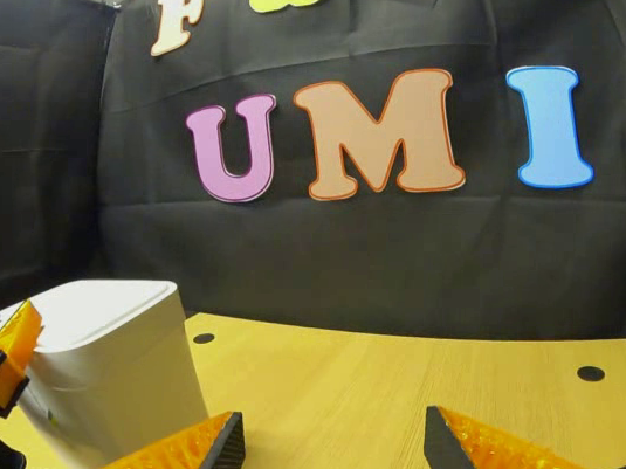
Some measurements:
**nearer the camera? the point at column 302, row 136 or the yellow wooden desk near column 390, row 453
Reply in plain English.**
Looking at the point at column 302, row 136 and the yellow wooden desk near column 390, row 453, the camera sits closer to the yellow wooden desk near column 390, row 453.

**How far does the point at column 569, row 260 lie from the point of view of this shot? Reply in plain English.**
The estimated depth of the point at column 569, row 260 from the camera is 63.9 cm.

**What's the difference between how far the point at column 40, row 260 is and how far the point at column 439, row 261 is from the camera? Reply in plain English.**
How much farther the point at column 40, row 260 is than the point at column 439, row 261 from the camera: 25.2 cm.

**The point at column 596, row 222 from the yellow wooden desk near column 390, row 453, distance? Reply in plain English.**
Straight-line distance, the point at column 596, row 222 to the yellow wooden desk near column 390, row 453: 61.5 cm.

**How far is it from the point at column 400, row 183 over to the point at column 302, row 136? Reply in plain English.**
From the point at column 400, row 183 to the point at column 302, row 136 it is 26.4 cm.

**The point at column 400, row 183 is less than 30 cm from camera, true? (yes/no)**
no

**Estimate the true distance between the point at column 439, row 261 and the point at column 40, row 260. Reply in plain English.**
The distance of the point at column 439, row 261 from the point at column 40, row 260 is about 116.6 cm.

